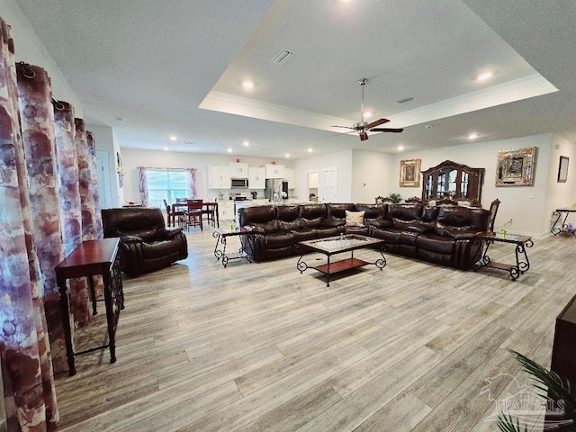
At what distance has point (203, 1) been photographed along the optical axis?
189cm

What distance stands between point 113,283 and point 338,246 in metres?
2.89

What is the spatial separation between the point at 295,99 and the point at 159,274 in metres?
3.94

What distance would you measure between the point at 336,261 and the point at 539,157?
20.7 ft

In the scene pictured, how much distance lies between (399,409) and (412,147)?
8287mm

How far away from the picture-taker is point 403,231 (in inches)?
191

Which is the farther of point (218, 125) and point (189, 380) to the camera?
point (218, 125)

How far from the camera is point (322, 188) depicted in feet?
32.2

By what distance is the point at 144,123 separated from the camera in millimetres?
5254

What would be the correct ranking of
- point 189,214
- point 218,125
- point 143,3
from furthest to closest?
point 189,214 > point 218,125 > point 143,3

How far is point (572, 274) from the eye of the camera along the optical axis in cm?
368

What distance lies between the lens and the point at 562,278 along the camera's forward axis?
11.6 ft

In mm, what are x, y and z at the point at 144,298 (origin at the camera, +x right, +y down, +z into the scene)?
(-1793, 1029, 2994)

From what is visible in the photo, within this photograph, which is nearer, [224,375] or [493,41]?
[224,375]

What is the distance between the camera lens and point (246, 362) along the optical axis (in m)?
1.90

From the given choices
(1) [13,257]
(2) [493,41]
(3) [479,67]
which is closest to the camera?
(1) [13,257]

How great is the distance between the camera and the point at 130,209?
4238mm

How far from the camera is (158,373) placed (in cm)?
179

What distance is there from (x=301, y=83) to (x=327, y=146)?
4.09 metres

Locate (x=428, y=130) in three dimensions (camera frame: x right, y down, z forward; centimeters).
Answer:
(335, -205, 570)

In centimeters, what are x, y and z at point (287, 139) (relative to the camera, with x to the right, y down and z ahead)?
(-1, -217, 675)

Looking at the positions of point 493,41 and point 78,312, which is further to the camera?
point 493,41

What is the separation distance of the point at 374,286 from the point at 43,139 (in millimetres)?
3629
